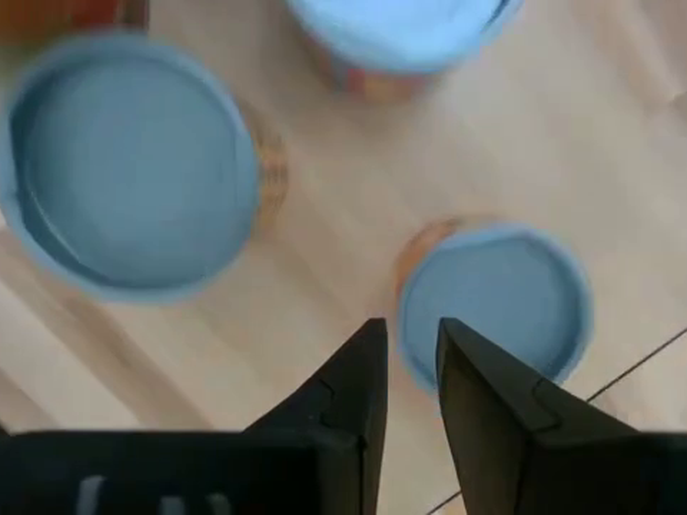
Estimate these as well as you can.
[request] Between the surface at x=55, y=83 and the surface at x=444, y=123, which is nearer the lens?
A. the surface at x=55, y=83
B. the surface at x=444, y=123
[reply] A. the surface at x=55, y=83
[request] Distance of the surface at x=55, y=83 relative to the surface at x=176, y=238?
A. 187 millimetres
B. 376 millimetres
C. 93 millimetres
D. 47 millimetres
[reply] D. 47 millimetres
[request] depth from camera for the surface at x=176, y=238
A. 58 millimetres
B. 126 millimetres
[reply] B. 126 millimetres
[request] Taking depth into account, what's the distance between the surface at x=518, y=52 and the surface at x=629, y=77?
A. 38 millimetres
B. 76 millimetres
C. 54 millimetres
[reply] C. 54 millimetres
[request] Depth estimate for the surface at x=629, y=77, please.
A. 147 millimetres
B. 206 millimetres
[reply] B. 206 millimetres
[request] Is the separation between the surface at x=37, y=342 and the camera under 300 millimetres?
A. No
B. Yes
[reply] B. Yes
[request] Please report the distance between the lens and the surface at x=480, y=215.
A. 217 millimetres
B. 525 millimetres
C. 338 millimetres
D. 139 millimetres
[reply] A. 217 millimetres
